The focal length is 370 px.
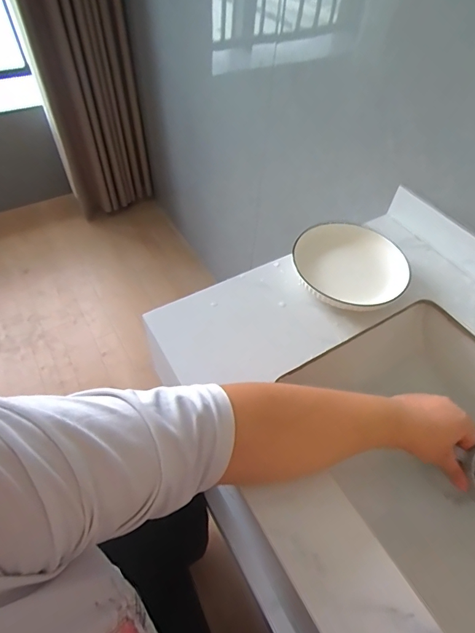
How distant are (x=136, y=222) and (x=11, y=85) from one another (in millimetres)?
708

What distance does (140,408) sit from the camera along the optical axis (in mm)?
309

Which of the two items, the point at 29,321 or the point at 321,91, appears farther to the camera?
the point at 29,321

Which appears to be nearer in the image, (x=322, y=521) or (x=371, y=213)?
(x=322, y=521)

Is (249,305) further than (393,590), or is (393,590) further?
(249,305)

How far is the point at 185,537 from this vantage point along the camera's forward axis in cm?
68.5

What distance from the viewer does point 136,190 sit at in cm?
180.9

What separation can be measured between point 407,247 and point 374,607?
0.512 metres

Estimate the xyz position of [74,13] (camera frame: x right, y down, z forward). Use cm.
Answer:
(-57.2, -106.3, 128.7)

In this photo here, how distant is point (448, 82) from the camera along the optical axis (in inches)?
20.58

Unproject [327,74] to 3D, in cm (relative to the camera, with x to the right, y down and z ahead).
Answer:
(22.7, -61.3, 92.6)

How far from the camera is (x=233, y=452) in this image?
34.6cm

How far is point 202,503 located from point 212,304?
0.424m

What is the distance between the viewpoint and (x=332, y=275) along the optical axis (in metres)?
0.583

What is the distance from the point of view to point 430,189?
0.609 metres

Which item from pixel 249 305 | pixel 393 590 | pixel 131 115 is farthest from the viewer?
pixel 131 115

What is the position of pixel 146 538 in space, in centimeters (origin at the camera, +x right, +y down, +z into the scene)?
(-16.0, 39.0, 66.1)

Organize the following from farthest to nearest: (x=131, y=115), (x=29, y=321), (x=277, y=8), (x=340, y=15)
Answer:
(x=340, y=15)
(x=277, y=8)
(x=131, y=115)
(x=29, y=321)

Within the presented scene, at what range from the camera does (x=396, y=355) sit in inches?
23.37

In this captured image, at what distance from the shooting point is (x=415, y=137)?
0.601m

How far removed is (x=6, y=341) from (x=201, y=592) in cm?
109.7

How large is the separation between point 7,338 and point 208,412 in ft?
4.515

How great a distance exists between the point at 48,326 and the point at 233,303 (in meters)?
1.206
